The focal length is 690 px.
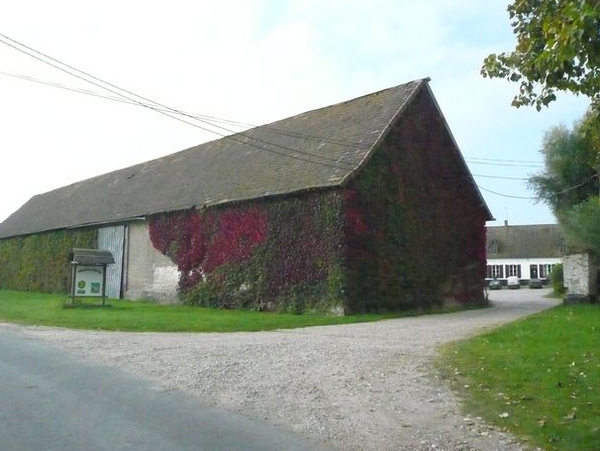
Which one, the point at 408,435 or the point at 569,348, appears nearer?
the point at 408,435

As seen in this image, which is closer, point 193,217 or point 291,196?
point 291,196

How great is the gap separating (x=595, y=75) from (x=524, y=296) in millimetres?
33669

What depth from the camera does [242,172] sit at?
1113 inches

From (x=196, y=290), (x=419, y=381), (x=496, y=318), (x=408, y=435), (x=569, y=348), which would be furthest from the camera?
(x=196, y=290)

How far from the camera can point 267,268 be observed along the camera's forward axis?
24114 millimetres

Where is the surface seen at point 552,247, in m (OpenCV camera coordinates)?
(25.19, 2.16, 69.34)

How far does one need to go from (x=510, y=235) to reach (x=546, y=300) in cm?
4096

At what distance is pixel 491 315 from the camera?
22.7 meters

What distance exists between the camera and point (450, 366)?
10872 millimetres

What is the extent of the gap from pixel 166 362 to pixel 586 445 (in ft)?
24.1

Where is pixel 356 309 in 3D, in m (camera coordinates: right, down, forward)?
(1.81, 2.67, 22.10)

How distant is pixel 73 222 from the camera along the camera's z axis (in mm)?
38293

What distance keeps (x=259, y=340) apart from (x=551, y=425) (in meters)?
8.63

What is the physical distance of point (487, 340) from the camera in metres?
13.7

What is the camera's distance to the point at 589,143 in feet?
112

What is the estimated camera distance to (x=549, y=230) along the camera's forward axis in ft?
235

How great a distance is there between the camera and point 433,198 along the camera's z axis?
27.2m

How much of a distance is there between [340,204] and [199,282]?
7623 mm

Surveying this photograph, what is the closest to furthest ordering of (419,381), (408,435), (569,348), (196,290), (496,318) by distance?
(408,435), (419,381), (569,348), (496,318), (196,290)

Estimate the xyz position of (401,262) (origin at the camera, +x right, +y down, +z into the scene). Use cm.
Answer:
(359, 130, 2463)

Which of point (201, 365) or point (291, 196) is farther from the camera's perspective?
point (291, 196)

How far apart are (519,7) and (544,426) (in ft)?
21.0
